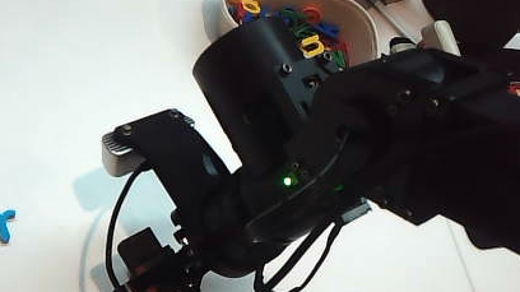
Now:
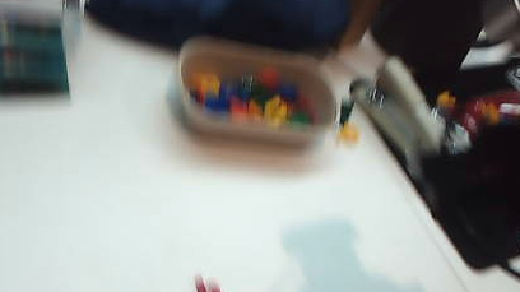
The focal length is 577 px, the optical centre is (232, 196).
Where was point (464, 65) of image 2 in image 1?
[508, 46]
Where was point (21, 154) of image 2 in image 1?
[42, 30]
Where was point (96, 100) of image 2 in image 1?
out of view
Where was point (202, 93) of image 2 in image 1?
[239, 13]
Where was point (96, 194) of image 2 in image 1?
[113, 89]
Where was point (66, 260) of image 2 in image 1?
[71, 148]
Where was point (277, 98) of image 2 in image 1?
[315, 37]
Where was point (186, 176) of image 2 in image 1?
hidden
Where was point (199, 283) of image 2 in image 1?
hidden
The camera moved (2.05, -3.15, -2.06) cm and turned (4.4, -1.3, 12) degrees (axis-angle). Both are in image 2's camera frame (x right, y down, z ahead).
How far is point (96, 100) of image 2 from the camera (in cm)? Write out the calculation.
Match in image 1: out of view, so can't triangulate
Depth by eye: about 63.3 cm
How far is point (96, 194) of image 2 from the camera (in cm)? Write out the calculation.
Match in image 1: (113, 89)
Lens distortion: small
Corrected for the turn = (113, 89) rotated by (-4.4, 1.3, -12) degrees = (113, 160)
Parallax in y = 160 - 194 = -34 px
Pixels from centre = 160 - 196 = -36 px
Depth = (focal length * move down - pixels from centre * move ahead) / parallax = (577 * (-3.15) - (-36) * (-2.06)) / (-34) = (-1817.55 - 74.16) / (-34) = -1891.71 / (-34) = 55.6 cm
